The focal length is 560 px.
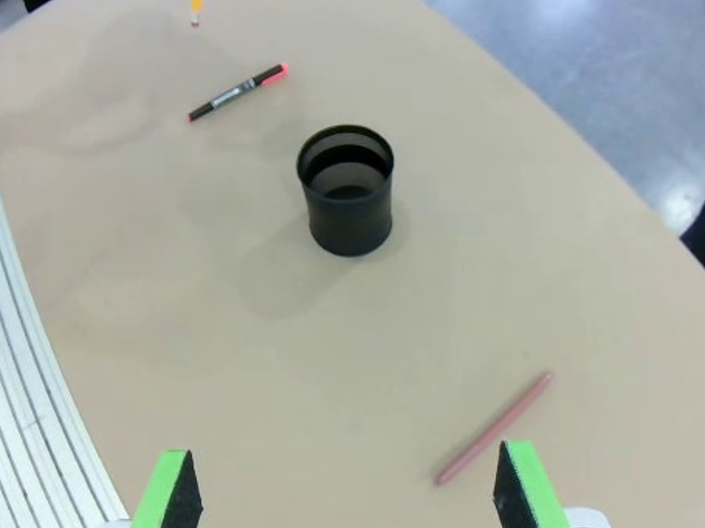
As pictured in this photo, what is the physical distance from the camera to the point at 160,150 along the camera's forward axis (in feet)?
2.01

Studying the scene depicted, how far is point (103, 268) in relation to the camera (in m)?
0.55

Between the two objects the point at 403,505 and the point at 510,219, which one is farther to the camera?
the point at 510,219

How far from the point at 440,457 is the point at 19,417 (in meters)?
0.53

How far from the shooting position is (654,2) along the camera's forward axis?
7.079 ft

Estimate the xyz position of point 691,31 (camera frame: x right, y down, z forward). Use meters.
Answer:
(1.533, -1.075, 2.072)

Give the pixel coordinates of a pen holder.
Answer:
(346,192)

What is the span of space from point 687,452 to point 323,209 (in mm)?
402

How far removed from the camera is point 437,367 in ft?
1.59

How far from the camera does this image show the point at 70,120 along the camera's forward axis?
2.125 feet

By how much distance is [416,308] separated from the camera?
0.51m

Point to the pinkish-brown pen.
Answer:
(493,428)

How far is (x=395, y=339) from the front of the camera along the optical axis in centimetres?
49.9

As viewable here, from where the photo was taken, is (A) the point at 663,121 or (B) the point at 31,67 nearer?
(B) the point at 31,67

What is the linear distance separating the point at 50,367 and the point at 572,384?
609mm

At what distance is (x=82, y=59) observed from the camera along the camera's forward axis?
700 millimetres

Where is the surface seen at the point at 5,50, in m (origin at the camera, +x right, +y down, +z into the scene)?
(-0.549, -0.352, 0.734)

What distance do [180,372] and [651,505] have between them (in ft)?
1.47
